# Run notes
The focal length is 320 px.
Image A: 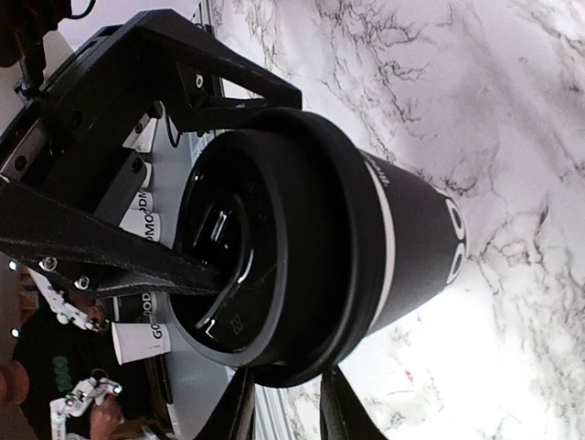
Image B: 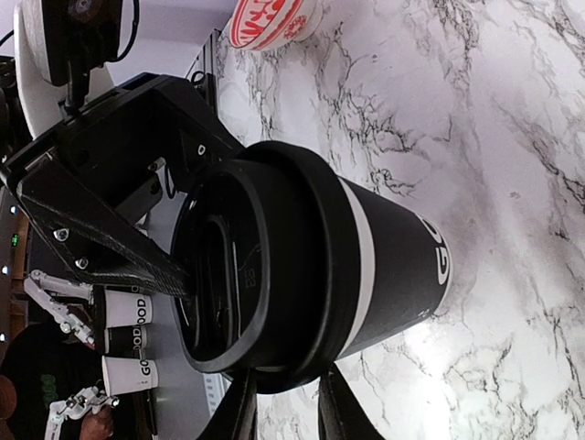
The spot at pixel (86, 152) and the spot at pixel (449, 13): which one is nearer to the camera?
It's the spot at pixel (86, 152).
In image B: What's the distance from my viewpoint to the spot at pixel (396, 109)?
19.4 cm or so.
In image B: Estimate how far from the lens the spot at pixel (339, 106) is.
The spot at pixel (339, 106) sits about 23.8 cm away.
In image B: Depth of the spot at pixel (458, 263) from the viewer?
Roughly 15.1 cm from the viewpoint.
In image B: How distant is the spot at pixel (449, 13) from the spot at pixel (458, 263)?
~16.1 cm
